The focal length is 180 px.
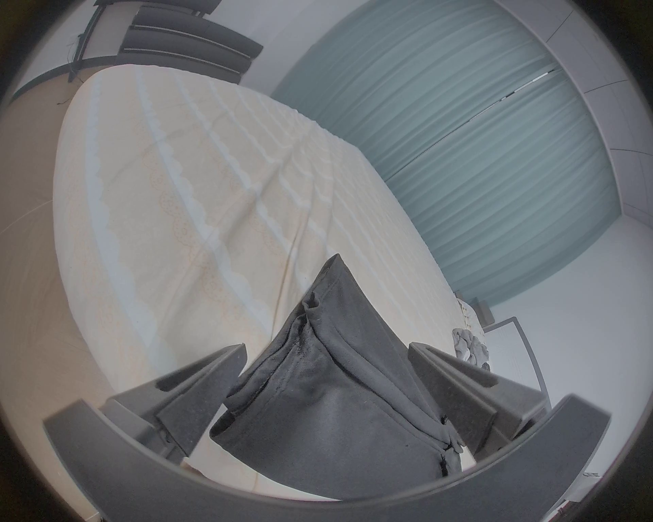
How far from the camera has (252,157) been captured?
223 millimetres

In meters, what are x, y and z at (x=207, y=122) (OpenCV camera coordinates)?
(-0.170, -0.202, 0.184)

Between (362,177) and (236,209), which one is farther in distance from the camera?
(362,177)

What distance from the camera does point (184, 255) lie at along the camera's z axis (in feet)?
0.37

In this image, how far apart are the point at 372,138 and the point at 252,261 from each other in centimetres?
168.8

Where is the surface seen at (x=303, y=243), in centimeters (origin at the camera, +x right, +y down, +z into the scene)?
(-2.6, -2.2, 21.9)

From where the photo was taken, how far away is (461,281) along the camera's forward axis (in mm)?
1474

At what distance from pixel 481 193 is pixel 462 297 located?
1021mm

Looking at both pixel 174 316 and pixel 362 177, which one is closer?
pixel 174 316

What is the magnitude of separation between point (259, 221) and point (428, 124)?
170.1 centimetres

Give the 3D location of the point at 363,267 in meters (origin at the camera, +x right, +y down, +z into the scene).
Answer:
(0.066, 0.012, 0.298)

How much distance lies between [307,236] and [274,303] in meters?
0.11

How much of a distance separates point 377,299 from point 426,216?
147.7cm

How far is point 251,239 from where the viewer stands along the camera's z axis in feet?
0.54

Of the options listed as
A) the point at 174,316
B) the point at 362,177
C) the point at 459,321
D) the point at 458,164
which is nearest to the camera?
the point at 174,316

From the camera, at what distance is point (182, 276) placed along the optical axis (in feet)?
0.35

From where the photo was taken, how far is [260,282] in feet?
0.49

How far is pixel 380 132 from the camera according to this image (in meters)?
1.29

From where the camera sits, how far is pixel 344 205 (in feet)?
1.21

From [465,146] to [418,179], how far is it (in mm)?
509

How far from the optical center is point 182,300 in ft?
0.33

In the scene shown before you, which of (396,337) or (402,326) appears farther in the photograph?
(402,326)

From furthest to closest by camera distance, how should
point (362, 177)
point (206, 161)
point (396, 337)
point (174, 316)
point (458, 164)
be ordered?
point (458, 164) > point (362, 177) > point (396, 337) > point (206, 161) > point (174, 316)
